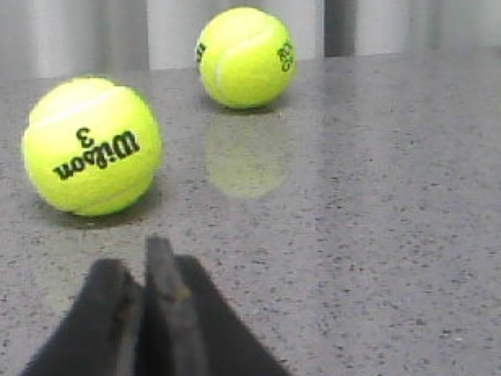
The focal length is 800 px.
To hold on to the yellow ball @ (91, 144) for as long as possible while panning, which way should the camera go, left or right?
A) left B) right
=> A)
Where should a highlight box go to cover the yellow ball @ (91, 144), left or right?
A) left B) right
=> A)
